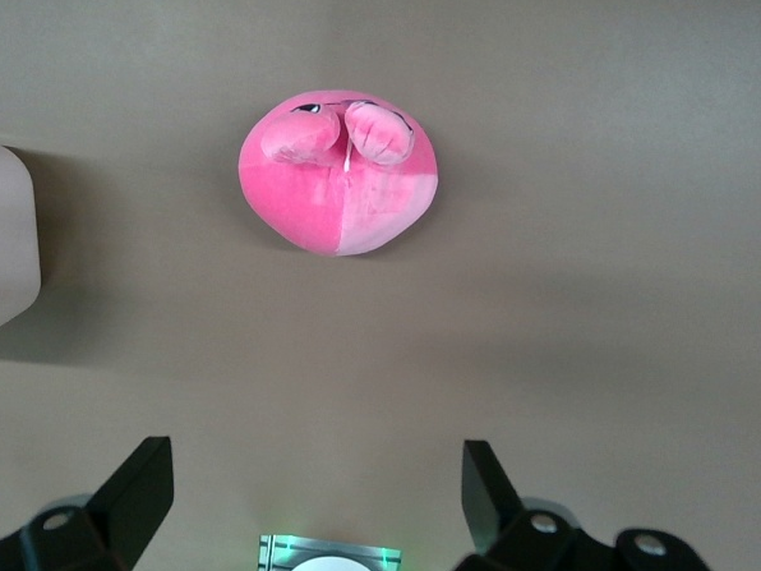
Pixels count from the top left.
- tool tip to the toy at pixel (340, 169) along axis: 24 cm
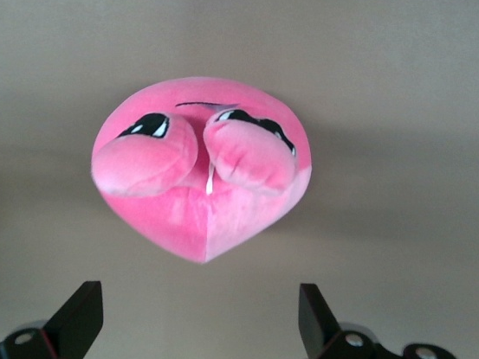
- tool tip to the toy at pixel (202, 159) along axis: 4 cm
